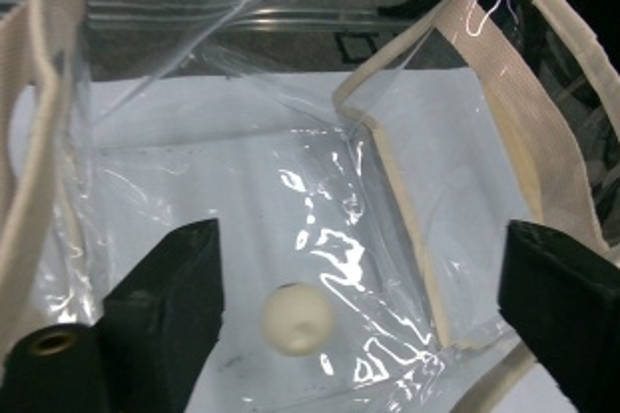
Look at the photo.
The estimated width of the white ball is 0.051 m.
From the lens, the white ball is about 0.306 m away.
